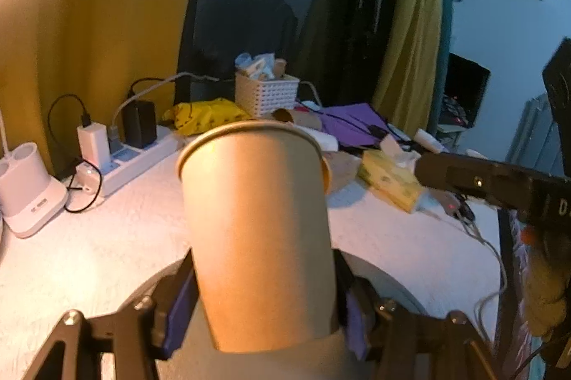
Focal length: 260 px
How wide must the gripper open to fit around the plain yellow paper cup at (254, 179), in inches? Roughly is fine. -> Around 2 in
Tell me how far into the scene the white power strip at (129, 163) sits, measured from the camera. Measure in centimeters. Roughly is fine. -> Around 33 cm
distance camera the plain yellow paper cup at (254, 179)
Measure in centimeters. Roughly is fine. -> Around 9 cm
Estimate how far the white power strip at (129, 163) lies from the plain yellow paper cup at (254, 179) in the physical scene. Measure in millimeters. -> Around 309 mm
